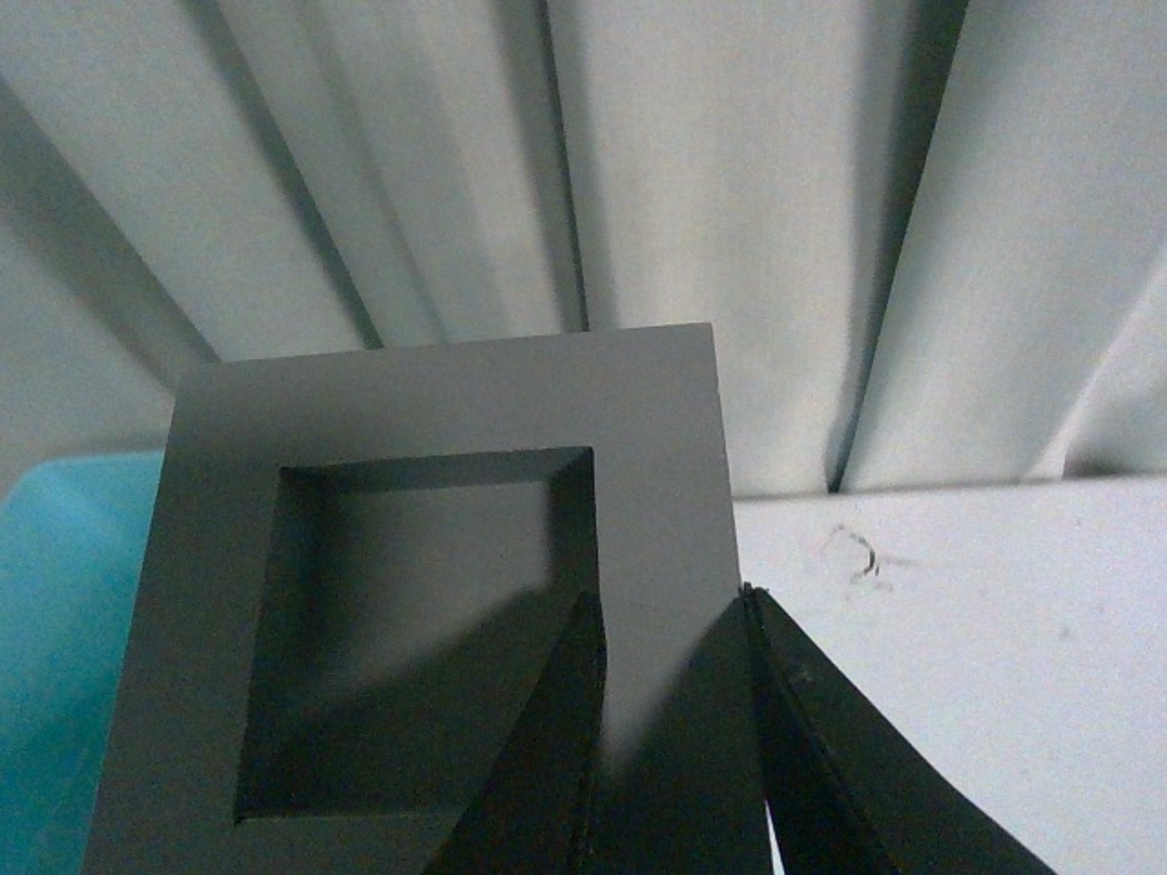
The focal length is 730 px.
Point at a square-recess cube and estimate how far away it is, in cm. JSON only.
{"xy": [383, 529], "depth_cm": 11.6}
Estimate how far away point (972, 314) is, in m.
0.257
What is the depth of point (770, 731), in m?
0.085
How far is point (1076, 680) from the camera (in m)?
0.293
